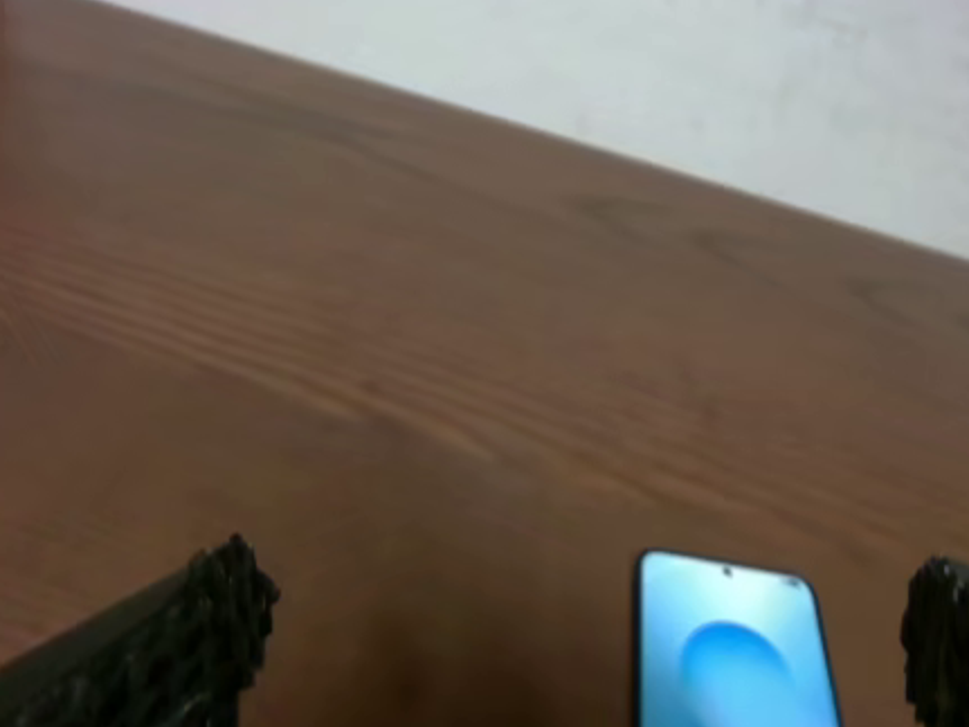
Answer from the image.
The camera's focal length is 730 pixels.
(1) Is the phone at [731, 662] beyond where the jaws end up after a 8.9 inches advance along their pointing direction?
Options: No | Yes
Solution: No
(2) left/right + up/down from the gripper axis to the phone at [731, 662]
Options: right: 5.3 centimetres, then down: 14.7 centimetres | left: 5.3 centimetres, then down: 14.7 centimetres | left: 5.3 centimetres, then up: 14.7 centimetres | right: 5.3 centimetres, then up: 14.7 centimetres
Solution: right: 5.3 centimetres, then down: 14.7 centimetres
